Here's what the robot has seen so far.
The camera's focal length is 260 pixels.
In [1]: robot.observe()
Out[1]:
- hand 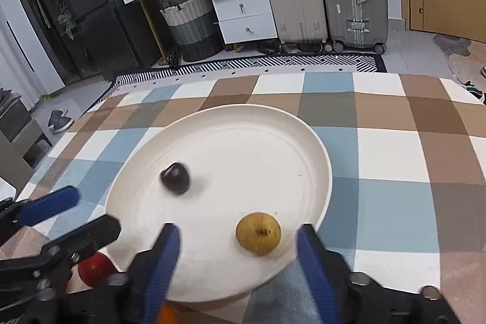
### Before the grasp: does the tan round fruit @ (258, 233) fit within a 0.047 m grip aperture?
yes

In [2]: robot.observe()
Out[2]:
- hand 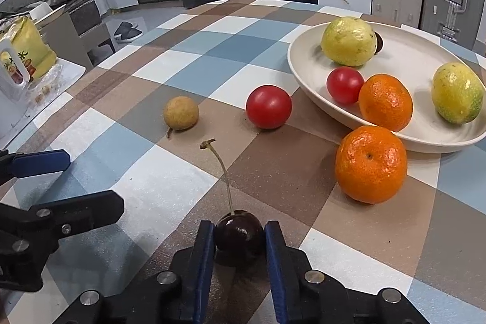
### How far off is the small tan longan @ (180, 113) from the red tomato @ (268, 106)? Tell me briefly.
0.064 m or so.

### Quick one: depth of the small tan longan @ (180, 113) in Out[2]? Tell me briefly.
About 0.181 m.

